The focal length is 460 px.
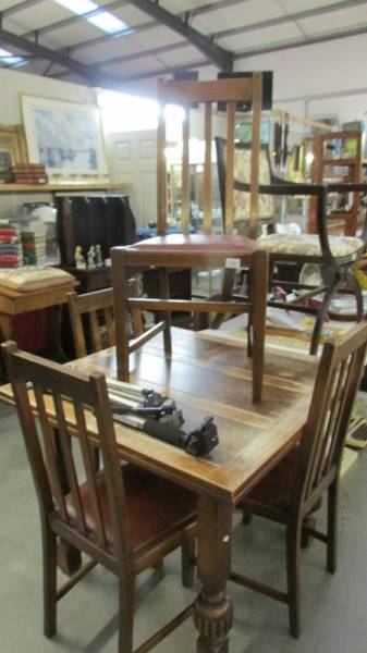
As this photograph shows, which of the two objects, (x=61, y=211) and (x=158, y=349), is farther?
(x=61, y=211)

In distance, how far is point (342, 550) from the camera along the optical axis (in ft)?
5.62

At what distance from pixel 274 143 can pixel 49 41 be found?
4.19m

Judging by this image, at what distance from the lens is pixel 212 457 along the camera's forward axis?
3.46 ft

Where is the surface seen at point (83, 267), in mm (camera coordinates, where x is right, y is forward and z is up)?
(-769, 3564, 456)

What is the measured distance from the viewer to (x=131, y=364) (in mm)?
1695

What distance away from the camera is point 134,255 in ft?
4.71

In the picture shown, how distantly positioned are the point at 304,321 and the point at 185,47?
5195 mm

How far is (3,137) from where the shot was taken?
3629 millimetres

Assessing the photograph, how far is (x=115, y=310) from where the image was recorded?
1481mm

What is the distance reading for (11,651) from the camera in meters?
1.34

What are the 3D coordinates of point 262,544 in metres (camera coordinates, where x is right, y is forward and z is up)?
(0.30, 1.76, -0.83)

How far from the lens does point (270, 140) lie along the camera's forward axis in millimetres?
4000

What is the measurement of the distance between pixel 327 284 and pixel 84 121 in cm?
316

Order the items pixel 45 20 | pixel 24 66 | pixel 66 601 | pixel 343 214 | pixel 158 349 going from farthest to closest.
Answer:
pixel 24 66 → pixel 45 20 → pixel 343 214 → pixel 158 349 → pixel 66 601

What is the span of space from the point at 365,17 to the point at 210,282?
12.1ft

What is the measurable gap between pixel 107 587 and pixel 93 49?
725cm

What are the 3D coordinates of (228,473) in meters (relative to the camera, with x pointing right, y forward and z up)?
(0.10, 0.99, -0.31)

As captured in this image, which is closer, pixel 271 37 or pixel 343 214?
pixel 343 214

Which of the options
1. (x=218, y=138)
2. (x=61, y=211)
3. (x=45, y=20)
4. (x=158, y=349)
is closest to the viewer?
(x=158, y=349)

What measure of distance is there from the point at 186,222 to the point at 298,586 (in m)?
1.33

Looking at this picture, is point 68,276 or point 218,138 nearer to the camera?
point 218,138

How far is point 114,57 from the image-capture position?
700 cm
